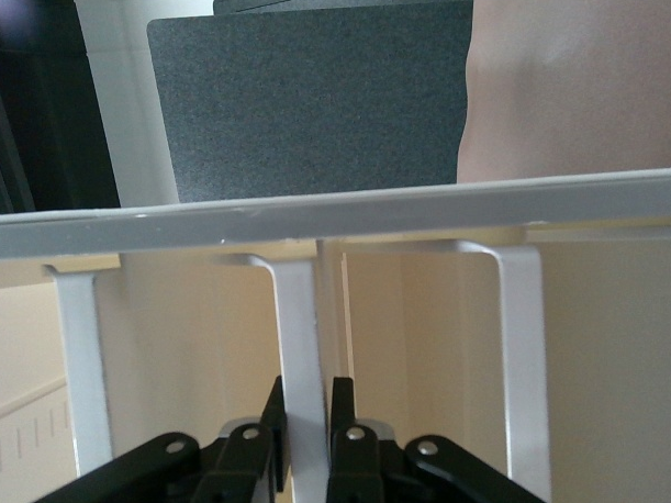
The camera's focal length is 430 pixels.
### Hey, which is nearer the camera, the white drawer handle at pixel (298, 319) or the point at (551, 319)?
the white drawer handle at pixel (298, 319)

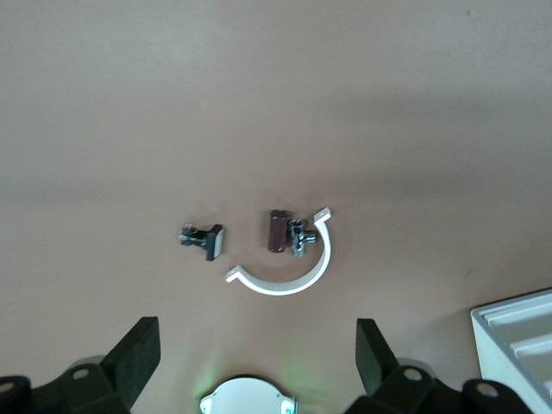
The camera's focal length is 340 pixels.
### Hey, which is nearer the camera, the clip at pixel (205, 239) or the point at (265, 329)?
the clip at pixel (205, 239)

